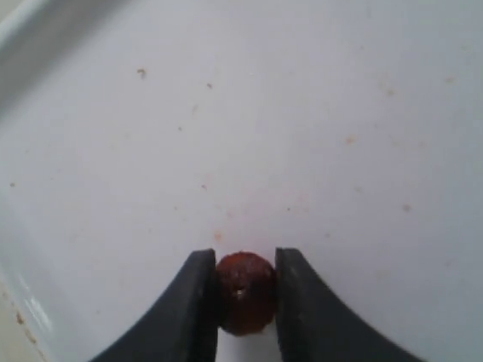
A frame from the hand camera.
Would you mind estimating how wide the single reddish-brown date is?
1.4 cm
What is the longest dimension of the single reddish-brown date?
2.0 cm
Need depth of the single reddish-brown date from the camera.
10.3 cm
